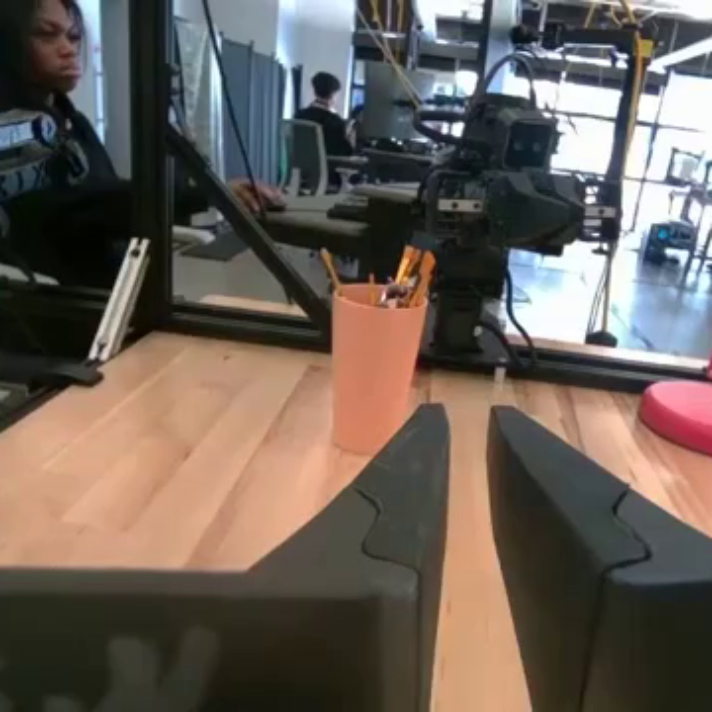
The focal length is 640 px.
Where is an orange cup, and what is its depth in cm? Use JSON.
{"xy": [374, 329], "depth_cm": 49.1}
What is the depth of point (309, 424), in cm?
57.4
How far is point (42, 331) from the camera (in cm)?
78.0
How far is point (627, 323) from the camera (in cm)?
416.8
